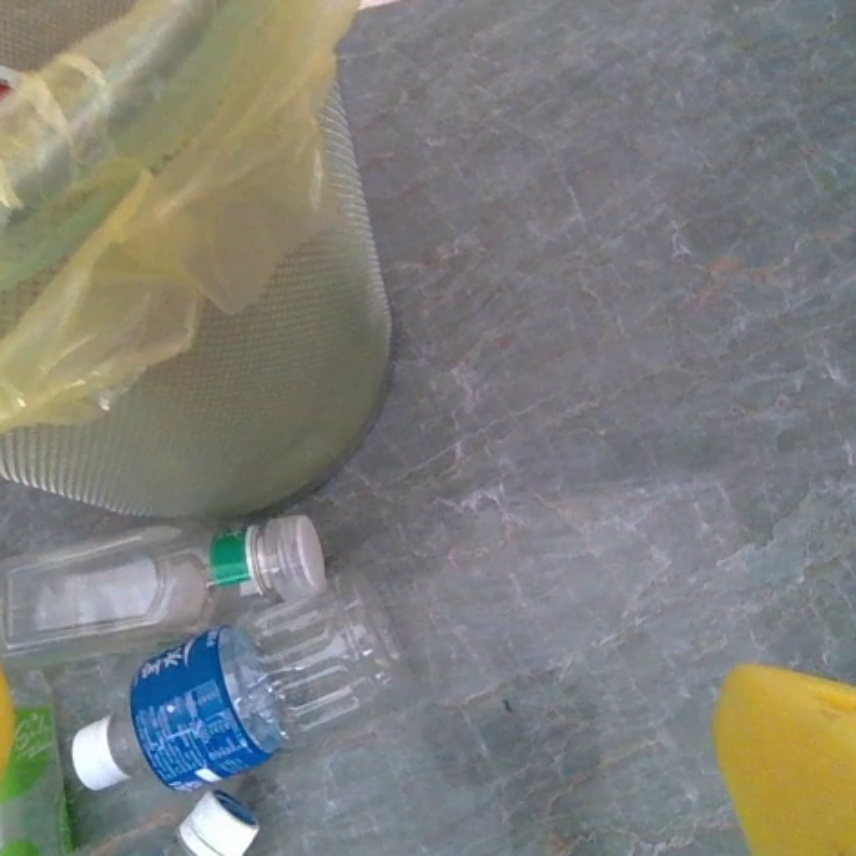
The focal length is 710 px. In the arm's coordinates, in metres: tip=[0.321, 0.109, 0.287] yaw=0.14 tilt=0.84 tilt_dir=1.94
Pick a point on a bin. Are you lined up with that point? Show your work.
Bin: pixel (193, 389)
Spot straight below the gripper: (500, 694)
Error right in the image ≈ -0.077 m
Error up in the image ≈ 0.091 m
Image right, in the arm's axes = (cos(yaw), sin(yaw)) = (cos(0.14), sin(0.14)) = (0.990, 0.140)
Image up, in the arm's axes = (-sin(yaw), cos(yaw)) = (-0.140, 0.990)
Move = error right · image right + error up · image up = -0.077 · (0.990, 0.140) + 0.091 · (-0.140, 0.990) = (-0.089, 0.079) m
New position = tip + move = (0.321, 0.109) + (-0.089, 0.079) = (0.232, 0.188) m
Length of the move = √((-0.089)² + 0.079²) = 0.119 m
Lined up (within 0.02 m)? 0.119 ≥ 0.02, so no
